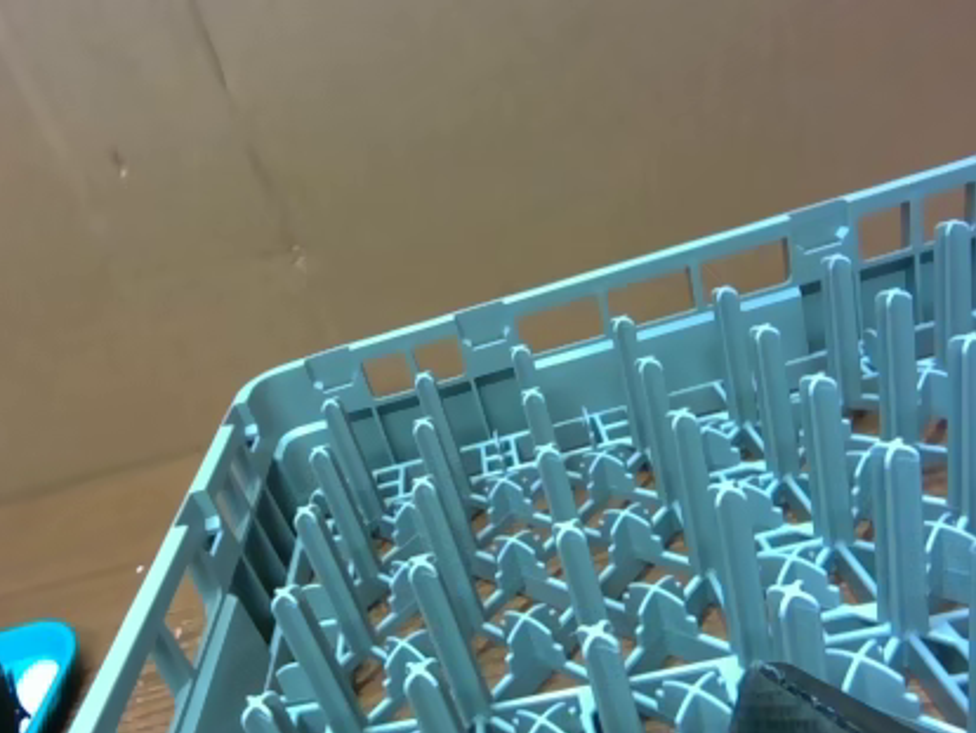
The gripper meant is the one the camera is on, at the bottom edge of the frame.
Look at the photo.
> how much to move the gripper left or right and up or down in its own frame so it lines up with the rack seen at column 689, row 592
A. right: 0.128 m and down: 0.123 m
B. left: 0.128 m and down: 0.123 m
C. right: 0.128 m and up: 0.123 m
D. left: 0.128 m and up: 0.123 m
A
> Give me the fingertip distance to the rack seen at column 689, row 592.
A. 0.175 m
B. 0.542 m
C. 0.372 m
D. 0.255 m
D
